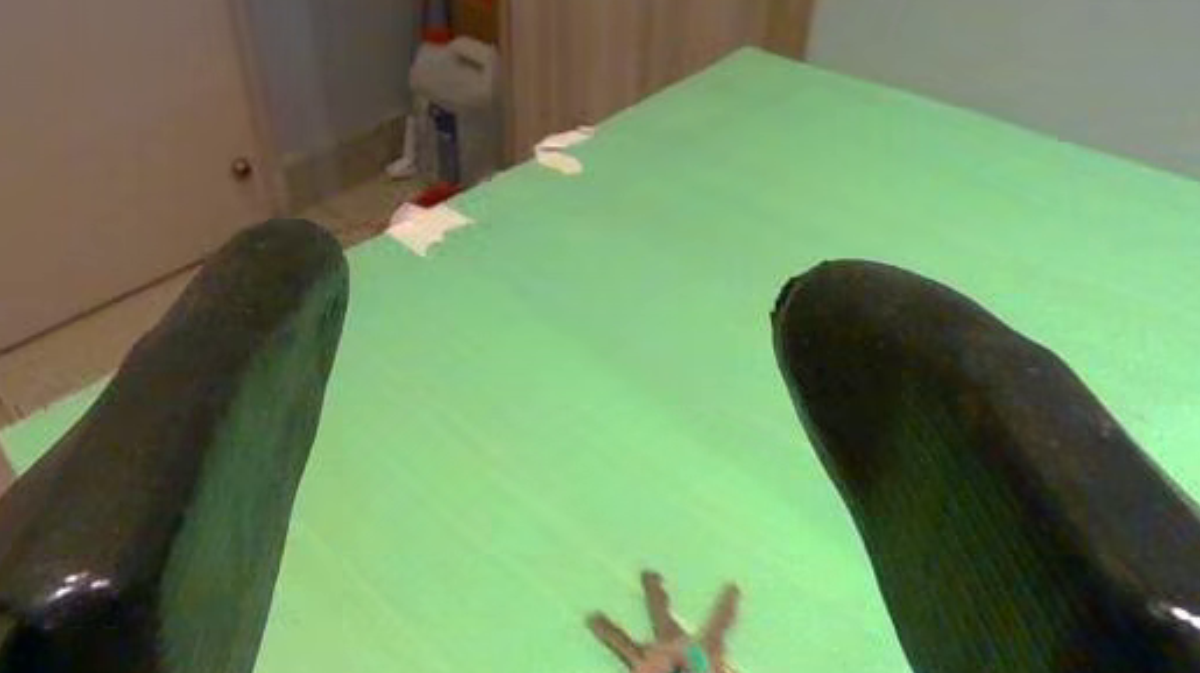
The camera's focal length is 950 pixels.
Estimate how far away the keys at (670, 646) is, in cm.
32.2
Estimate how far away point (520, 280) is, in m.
0.502
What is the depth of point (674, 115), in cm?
65.5
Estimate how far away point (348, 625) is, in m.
0.339
